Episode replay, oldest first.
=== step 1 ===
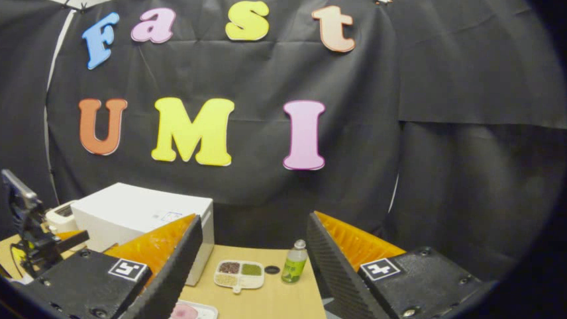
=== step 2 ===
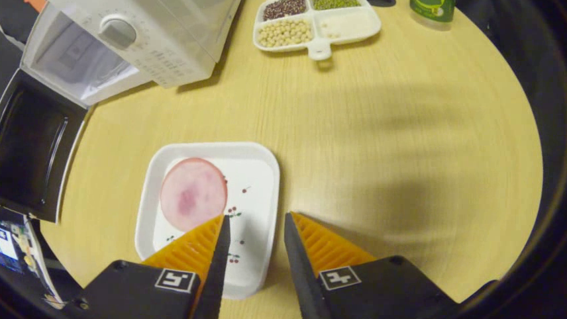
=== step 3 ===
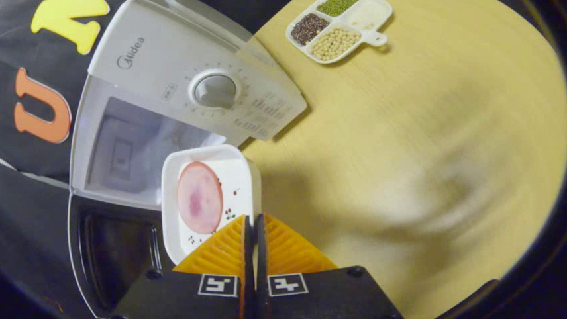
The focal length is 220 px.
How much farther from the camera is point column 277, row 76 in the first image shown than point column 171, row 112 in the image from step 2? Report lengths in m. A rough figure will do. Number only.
0.56
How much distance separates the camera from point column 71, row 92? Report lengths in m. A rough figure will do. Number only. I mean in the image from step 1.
0.64
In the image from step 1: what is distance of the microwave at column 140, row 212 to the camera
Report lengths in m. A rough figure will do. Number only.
0.50
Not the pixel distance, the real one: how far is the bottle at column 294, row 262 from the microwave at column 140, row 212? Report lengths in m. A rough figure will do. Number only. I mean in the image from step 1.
0.48
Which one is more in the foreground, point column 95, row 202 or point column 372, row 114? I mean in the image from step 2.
point column 372, row 114
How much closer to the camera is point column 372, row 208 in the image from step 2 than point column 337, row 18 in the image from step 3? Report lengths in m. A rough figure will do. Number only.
0.11
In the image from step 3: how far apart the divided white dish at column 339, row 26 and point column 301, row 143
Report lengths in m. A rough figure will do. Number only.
0.21
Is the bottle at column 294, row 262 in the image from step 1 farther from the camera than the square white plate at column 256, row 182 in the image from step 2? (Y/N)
Y.
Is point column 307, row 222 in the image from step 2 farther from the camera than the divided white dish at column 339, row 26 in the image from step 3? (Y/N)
N.
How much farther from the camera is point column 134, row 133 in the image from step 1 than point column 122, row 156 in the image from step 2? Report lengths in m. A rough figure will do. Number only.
0.49
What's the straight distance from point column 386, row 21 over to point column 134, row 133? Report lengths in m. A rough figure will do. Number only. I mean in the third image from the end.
1.39
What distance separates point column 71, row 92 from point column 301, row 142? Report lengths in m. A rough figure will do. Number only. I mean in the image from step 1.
1.25
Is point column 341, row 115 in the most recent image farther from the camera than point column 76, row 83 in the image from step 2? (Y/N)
N.
